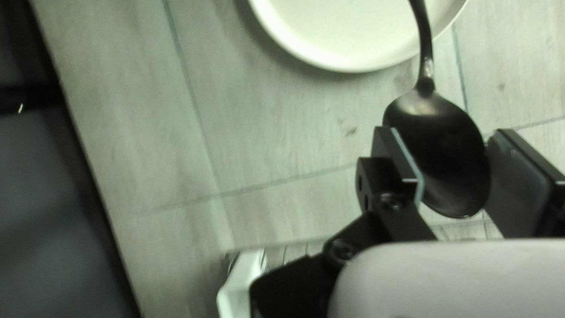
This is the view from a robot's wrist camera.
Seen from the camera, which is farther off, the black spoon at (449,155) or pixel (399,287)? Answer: the black spoon at (449,155)
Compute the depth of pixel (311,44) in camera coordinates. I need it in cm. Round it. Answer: around 44 centimetres
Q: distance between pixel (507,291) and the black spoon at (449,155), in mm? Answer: around 99 millimetres
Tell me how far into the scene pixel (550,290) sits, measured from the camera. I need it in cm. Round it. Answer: around 7 centimetres
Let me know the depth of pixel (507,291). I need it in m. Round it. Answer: around 0.07 metres
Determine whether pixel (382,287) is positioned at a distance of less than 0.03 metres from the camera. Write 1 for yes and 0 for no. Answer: 0
